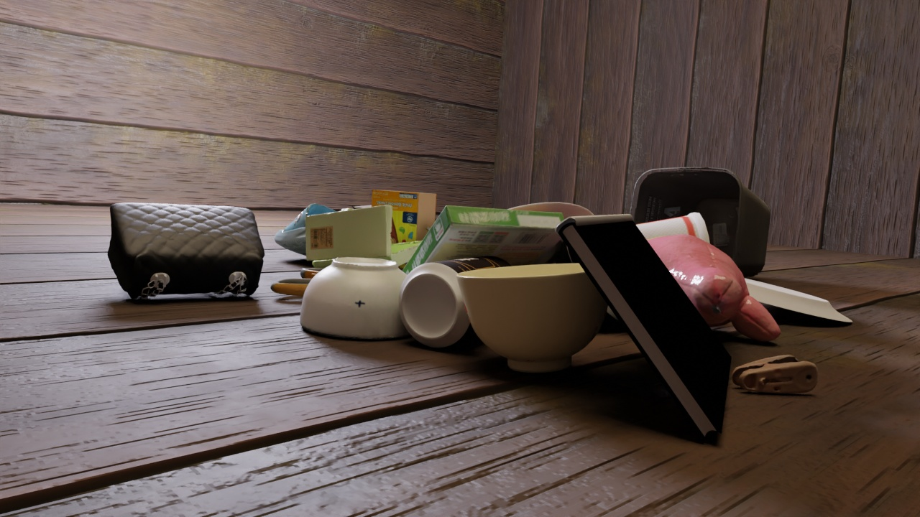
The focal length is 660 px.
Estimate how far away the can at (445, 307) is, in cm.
59.7
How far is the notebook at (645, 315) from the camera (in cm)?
47.3
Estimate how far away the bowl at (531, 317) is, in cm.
49.9
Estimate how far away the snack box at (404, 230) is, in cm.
95.3
